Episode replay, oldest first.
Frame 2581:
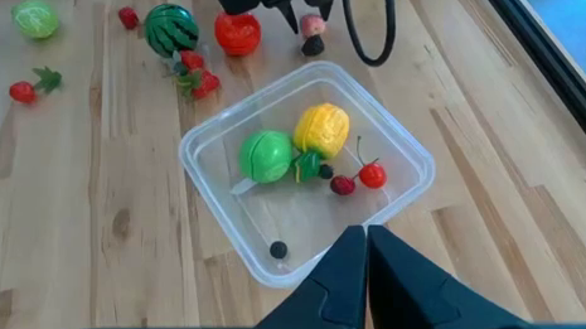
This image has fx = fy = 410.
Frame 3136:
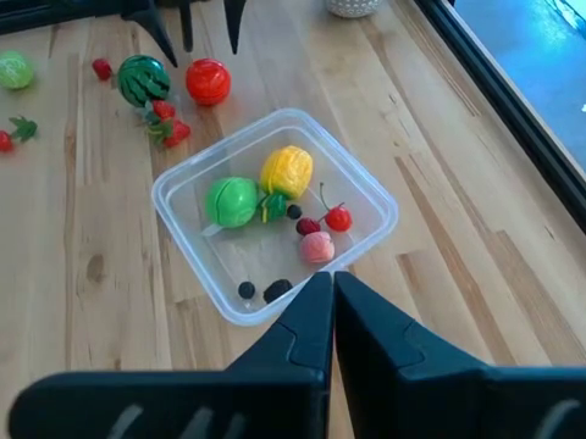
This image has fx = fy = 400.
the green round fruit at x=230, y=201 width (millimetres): 53
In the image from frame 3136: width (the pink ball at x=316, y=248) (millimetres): 31
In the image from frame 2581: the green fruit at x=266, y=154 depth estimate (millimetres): 377
